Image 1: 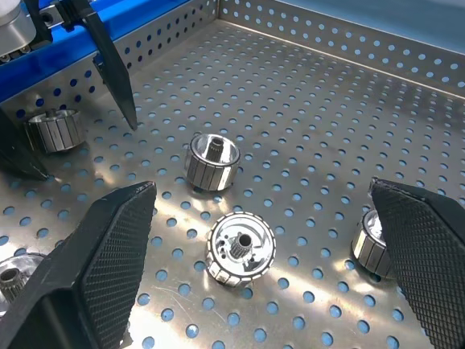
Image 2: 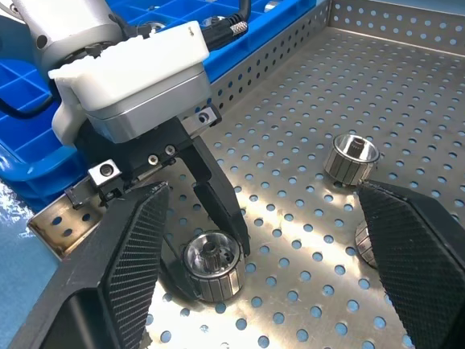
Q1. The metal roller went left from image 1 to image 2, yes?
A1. no

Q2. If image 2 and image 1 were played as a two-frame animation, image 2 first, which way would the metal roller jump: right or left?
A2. left

